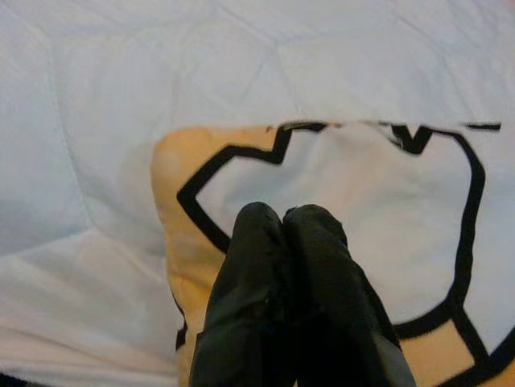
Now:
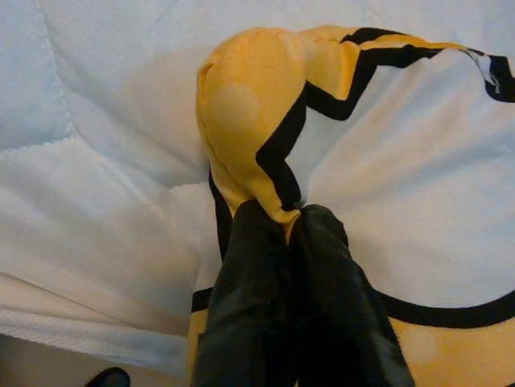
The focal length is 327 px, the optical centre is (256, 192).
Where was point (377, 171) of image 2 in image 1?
hidden
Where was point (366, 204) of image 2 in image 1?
hidden
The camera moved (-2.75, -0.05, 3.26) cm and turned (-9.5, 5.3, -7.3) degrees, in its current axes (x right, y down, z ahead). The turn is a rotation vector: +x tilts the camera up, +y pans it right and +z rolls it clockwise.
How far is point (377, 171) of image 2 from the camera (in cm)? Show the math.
In image 1: hidden, so can't triangulate
Depth by eye ≈ 10.4 cm
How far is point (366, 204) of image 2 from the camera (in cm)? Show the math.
In image 1: hidden, so can't triangulate
Depth by eye ≈ 10.4 cm
